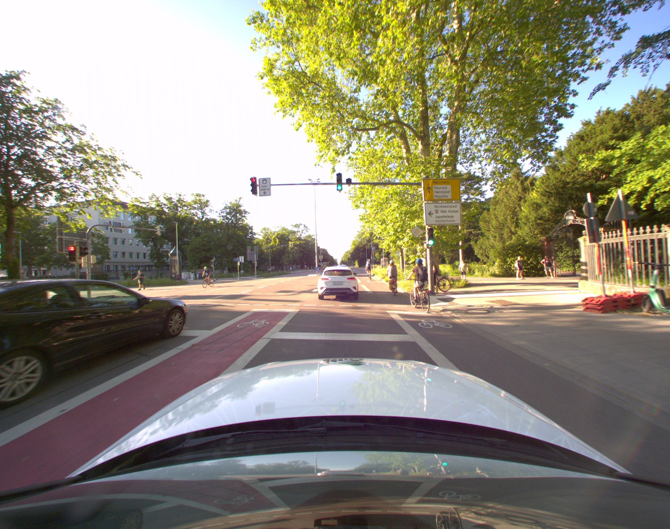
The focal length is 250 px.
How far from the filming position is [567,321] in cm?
577

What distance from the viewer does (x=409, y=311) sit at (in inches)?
325

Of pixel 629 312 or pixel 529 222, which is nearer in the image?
pixel 629 312

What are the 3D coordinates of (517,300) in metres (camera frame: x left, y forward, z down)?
(-6.17, 8.68, 1.30)

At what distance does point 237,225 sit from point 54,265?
1097 inches

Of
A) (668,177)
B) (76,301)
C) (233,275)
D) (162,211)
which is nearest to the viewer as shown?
(76,301)

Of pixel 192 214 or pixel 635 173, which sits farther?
pixel 192 214

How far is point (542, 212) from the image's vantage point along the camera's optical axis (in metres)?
24.6

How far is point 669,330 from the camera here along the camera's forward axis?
15.0 feet

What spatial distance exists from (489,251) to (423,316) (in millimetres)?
39913

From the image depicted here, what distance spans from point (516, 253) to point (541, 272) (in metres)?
2.29

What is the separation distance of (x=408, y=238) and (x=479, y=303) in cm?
501

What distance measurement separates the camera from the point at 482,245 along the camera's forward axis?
157 feet

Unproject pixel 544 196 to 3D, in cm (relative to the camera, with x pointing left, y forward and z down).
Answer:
(-2028, 2485, -655)

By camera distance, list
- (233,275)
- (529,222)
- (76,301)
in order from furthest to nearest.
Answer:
(233,275), (529,222), (76,301)

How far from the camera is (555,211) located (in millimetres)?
23541

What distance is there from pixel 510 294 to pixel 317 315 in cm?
811

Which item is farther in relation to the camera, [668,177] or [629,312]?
[668,177]

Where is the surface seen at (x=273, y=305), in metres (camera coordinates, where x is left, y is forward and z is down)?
(2.61, 9.93, 1.65)

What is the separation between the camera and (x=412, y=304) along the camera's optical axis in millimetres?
9350

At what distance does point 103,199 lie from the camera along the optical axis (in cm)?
1325

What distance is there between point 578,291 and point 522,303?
10.9ft

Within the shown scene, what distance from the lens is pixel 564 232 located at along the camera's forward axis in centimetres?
2353
